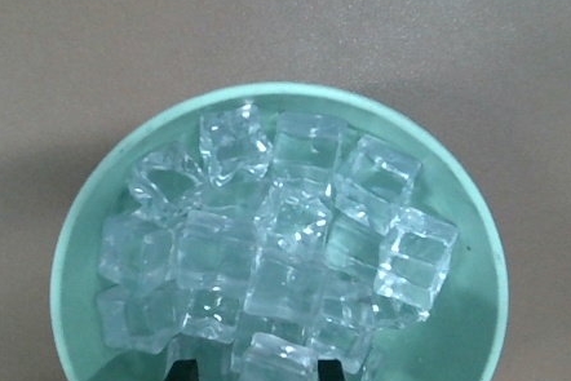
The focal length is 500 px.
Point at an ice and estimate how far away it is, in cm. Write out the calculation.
Position in the image: (373, 180)
Endpoints: (354, 219), (393, 149)
Size in the image = √((393 − 354)² + (219 − 149)²) = 80 px
Real size ≈ 2.6 cm
Distance = focal length × real size ÷ size in the image = 500 × 2.6 ÷ 80 = 16.2 cm
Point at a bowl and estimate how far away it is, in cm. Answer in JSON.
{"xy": [439, 363], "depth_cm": 16.7}
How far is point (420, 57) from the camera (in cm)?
18.5
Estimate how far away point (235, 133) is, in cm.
15.2
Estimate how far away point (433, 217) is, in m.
0.161
